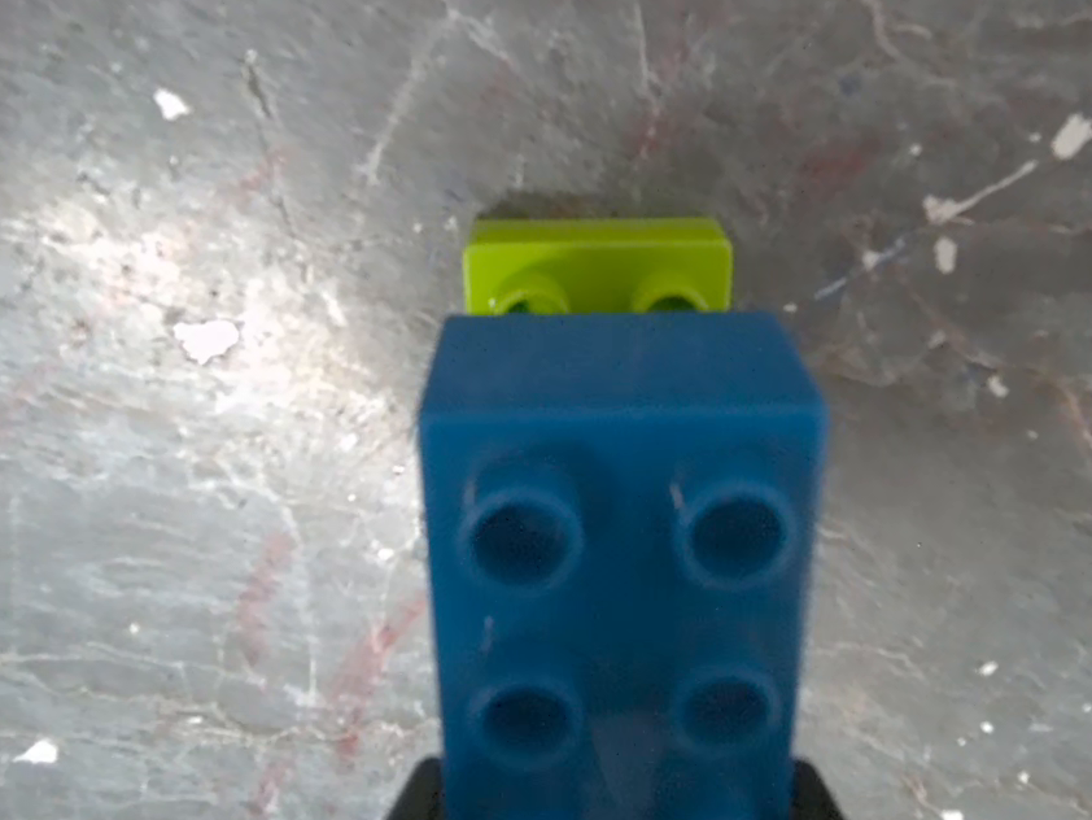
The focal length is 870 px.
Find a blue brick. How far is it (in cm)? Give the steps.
Location: (617, 443)
Endpoints: (439, 675), (799, 666)
Span in the image = √((799 - 439)² + (675 - 666)²) = 360 px
True span ≈ 3.0 cm
Distance from the camera = focal length · true span / span in the image = 870 · 3.0 / 360 = 7.2 cm
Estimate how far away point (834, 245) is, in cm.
11.4
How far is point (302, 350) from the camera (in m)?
0.113
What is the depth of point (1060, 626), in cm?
14.0
